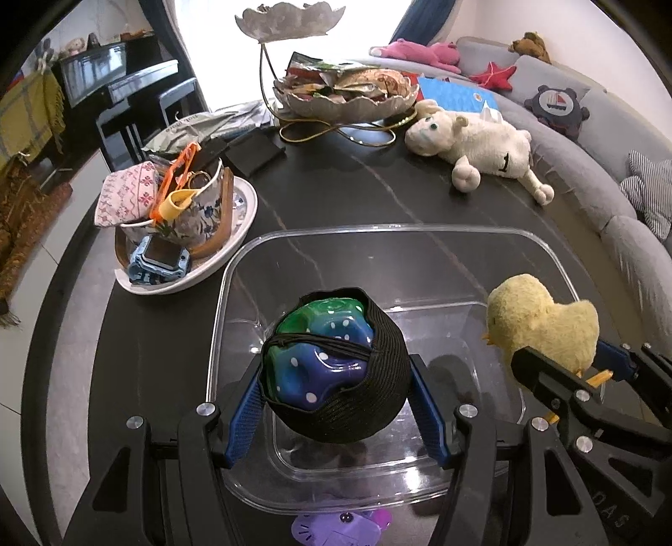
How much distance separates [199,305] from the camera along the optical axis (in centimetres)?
23.6

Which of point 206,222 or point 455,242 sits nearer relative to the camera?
point 455,242

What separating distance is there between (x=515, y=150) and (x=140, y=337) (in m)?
0.638

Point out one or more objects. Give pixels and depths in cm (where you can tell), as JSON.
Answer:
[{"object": "white plate", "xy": [235, 248]}, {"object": "black mesh pouch", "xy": [336, 370]}, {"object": "stand", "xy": [343, 96], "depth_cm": 32.4}, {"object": "clear plastic bin", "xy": [420, 228]}]

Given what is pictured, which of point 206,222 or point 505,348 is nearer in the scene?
point 505,348

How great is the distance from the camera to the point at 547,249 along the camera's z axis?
152 millimetres

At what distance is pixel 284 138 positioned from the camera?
43.6cm

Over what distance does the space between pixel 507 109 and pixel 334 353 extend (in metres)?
1.374

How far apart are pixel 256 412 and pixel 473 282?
208 millimetres

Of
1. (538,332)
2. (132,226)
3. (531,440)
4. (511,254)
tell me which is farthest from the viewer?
(132,226)

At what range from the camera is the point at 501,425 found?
66 millimetres

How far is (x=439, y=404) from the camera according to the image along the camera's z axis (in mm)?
78

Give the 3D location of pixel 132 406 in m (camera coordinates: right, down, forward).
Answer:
(-0.196, 0.109, 0.173)

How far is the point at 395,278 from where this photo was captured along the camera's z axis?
0.204 m

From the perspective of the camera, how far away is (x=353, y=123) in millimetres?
377

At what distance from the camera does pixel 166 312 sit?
23.1cm

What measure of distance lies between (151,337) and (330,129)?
0.415m

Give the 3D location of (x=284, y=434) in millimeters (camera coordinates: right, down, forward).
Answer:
(-39, 107, 172)
